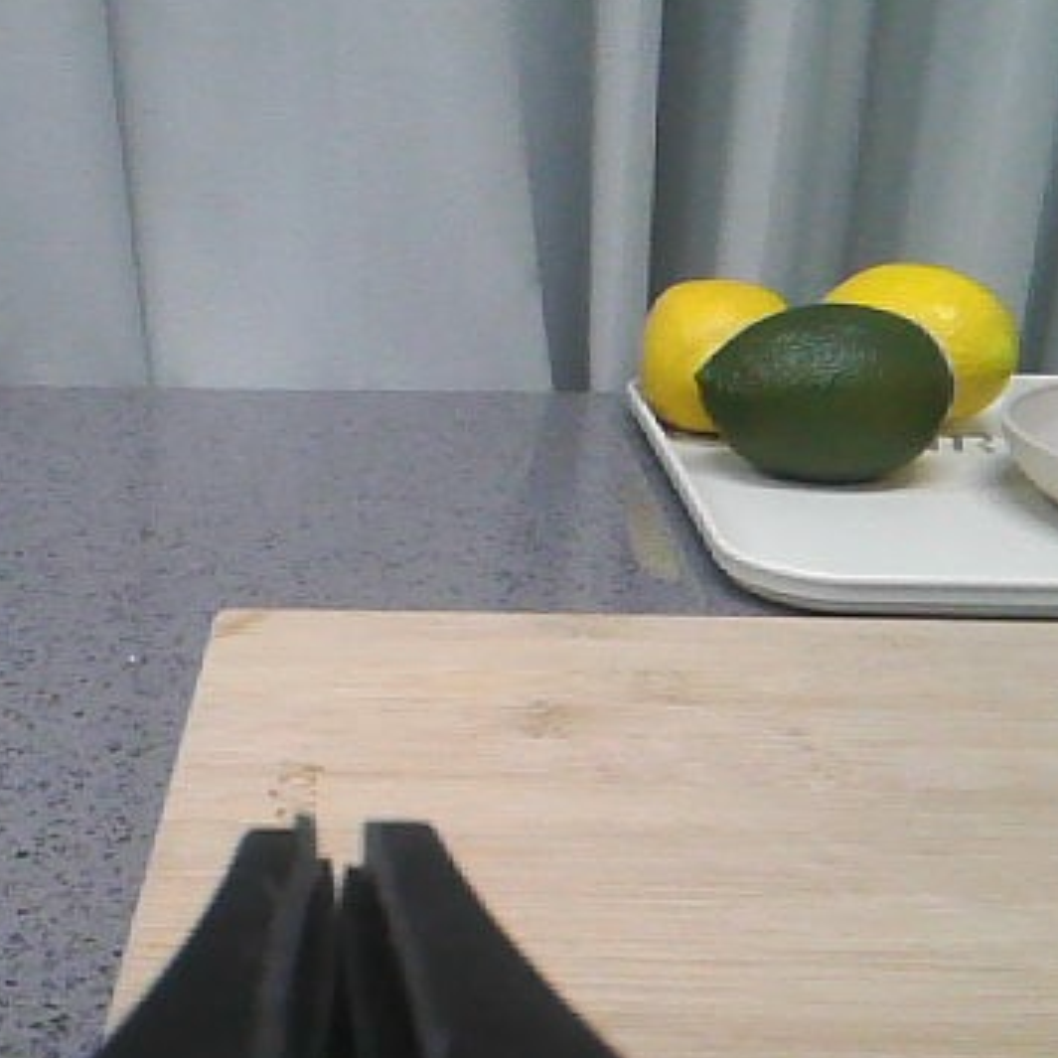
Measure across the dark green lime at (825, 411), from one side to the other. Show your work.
Real size ≈ 6.3 cm
Edge pixels: (825, 305), (825, 481)
Size in the image = 481 - 305 = 176 px
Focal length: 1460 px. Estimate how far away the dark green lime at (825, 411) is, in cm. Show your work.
Distance from the camera = focal length · real size / size in the image = 1460 · 6.3 / 176 = 52.3 cm
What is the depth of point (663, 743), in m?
0.317
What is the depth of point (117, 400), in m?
0.671
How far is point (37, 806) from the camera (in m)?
0.324
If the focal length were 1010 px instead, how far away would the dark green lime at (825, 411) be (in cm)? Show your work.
Distance from the camera = focal length · real size / size in the image = 1010 · 6.3 / 176 = 36.2 cm
